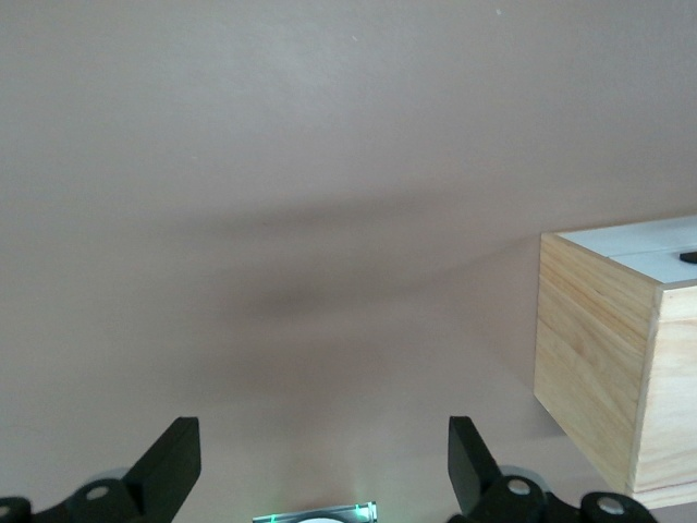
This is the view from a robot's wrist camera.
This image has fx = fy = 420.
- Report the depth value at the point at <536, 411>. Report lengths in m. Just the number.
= 0.655
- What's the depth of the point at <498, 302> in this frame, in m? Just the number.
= 0.584
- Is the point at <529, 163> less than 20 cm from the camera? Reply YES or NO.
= NO
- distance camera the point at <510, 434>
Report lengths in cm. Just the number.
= 66.4
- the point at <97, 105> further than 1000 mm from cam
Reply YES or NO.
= NO
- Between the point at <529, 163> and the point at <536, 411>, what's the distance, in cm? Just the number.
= 38.3
